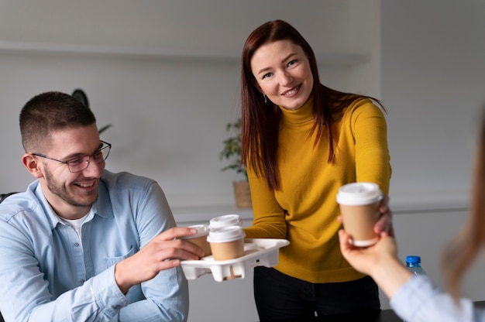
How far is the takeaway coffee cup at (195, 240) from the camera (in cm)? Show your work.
Opposite edges: (205, 224), (205, 256)
Physical span ≈ 7.5 cm
Span in pixels = 256 - 224 = 32 px
Focal length ≈ 560 px
Depth = focal length · physical span / span in pixels = 560 · 7.5 / 32 = 131.2 cm
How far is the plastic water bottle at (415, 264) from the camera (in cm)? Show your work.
Opposite edges: (406, 256), (426, 274)
Physical span ≈ 7.2 cm
Span in pixels = √((426 - 406)² + (274 - 256)²) = 27 px
Depth = focal length · physical span / span in pixels = 560 · 7.2 / 27 = 149.3 cm
